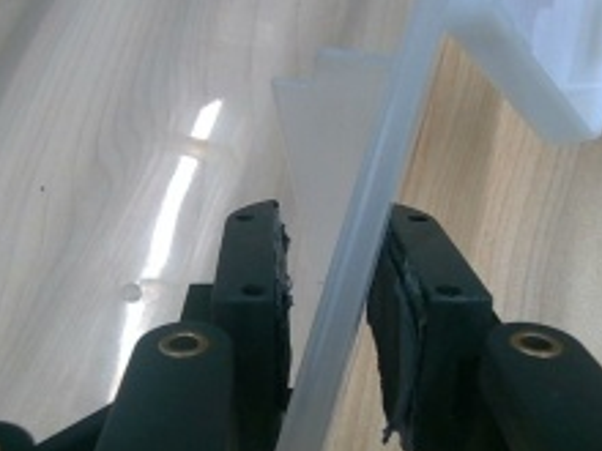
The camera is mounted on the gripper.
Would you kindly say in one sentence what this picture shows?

It shows a close view of a dark gripper around the edge of a translucent plastic item above a light wood-grain surface.

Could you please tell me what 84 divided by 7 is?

12

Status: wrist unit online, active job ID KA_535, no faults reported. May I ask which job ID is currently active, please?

KA_535

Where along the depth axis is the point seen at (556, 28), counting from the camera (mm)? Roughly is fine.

127 mm.

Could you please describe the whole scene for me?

A black two-fingered gripper reaches in from the bottom of the view, with the edge of a translucent, pale plastic item between its fingers. Behind it is a light surface with a wood-grain look, and a bright streak of reflected light shows on the left. More of the pale plastic is visible at the upper right.

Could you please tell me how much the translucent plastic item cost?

Sorry, the photo can't tell me its price.

